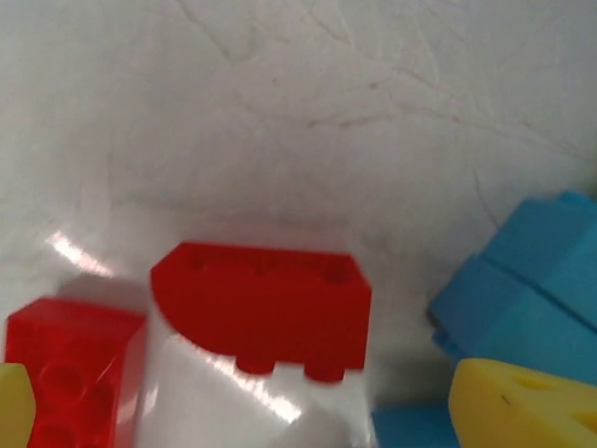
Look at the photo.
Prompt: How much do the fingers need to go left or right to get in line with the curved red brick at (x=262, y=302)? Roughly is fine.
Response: Right by 5 mm

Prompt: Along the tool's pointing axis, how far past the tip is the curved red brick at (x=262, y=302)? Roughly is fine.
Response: 14 mm

